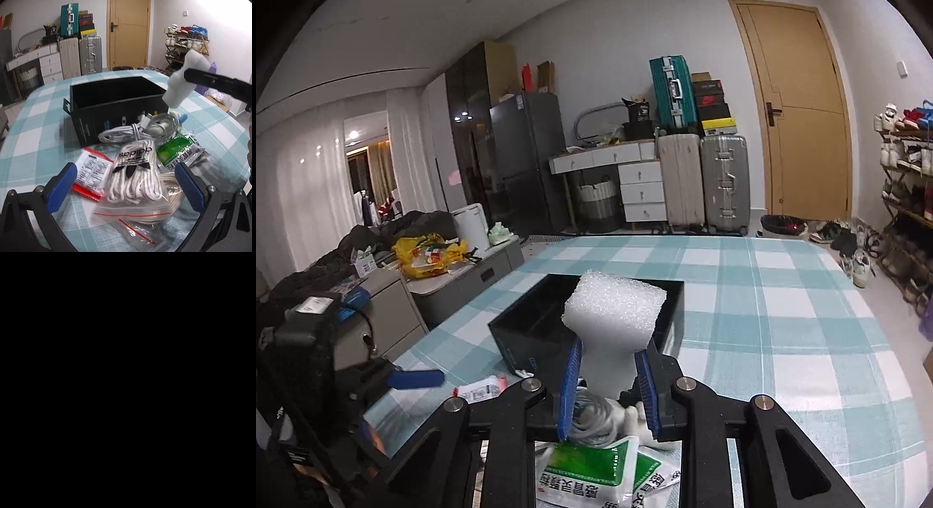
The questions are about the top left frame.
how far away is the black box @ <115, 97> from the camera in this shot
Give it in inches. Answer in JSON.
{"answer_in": 11.4}
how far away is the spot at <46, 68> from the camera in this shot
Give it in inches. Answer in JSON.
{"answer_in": 53.6}
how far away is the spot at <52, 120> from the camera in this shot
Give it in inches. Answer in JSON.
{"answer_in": 9.9}
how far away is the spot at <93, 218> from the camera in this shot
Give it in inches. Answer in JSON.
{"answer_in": 4.2}
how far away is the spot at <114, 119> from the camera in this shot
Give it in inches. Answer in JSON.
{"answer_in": 7.3}
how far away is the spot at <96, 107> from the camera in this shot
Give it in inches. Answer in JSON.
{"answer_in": 6.3}
